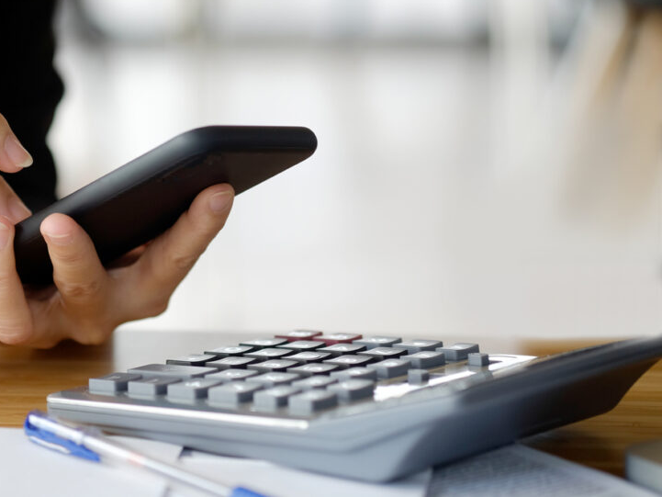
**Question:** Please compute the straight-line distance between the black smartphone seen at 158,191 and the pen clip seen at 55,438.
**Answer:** 11 cm

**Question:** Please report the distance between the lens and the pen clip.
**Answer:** 56 cm

